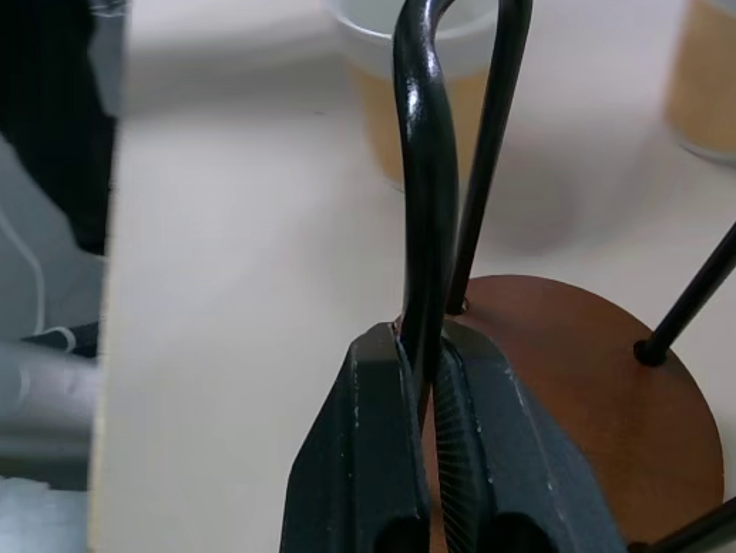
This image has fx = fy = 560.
Say which is nearer to the lens: point <413, 40> or point <30, 475>. Answer in a sentence. Answer: In this photo, of point <413, 40> and point <30, 475>, the one closer to the camera is point <413, 40>.
What distance separates point <218, 151> from the camera? Answer in a sentence. Answer: Point <218, 151> is at a depth of 0.299m.
How far is point <597, 308> to point <723, 13>? Answer in a sentence. Answer: A string stretched from point <597, 308> to point <723, 13> would measure 0.133m.
From where the camera sits, does point <723, 13> lie nearer than point <145, 96>? Answer: yes
distance from camera to point <597, 308>? Answer in a sentence. Answer: In camera coordinates, point <597, 308> has a depth of 0.175m.
what depth is point <558, 435> at
Answer in a sentence. Answer: The z-distance from the camera to point <558, 435> is 0.068m.
